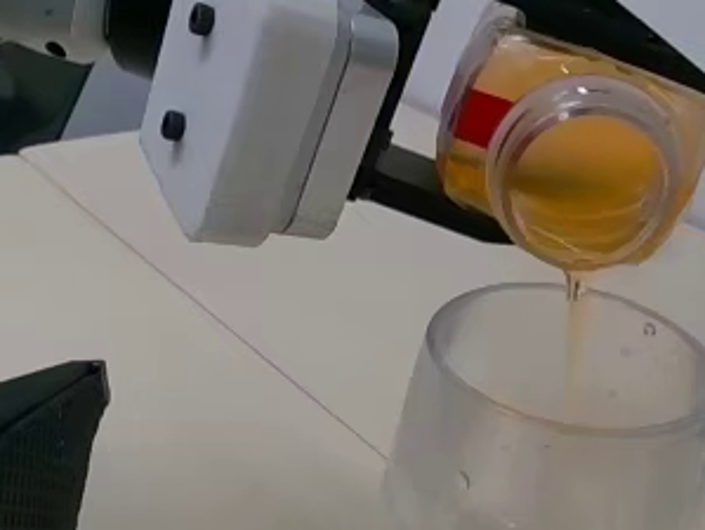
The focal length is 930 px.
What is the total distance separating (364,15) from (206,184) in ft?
0.128

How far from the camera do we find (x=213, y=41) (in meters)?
0.157

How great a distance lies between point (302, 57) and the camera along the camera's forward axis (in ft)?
0.492

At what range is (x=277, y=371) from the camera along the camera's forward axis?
0.470 meters

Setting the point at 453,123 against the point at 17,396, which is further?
the point at 453,123

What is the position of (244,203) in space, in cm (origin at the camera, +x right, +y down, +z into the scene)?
(-1.8, -1.0, 16.0)

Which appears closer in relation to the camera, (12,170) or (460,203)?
(460,203)

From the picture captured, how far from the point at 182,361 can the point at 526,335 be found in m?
0.281

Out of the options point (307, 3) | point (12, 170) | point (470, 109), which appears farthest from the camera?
point (12, 170)

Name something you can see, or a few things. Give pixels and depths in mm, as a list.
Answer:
- bottle (559, 156): 186 mm

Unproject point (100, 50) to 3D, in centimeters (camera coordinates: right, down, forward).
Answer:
(-5.9, -5.0, 21.6)

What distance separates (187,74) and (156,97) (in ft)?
0.041

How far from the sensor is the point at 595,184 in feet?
0.612

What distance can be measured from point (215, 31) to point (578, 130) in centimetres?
7.4

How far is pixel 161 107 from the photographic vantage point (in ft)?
0.564

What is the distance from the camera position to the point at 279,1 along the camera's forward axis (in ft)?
0.476

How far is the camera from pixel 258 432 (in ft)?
1.383

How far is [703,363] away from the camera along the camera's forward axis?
20.1cm
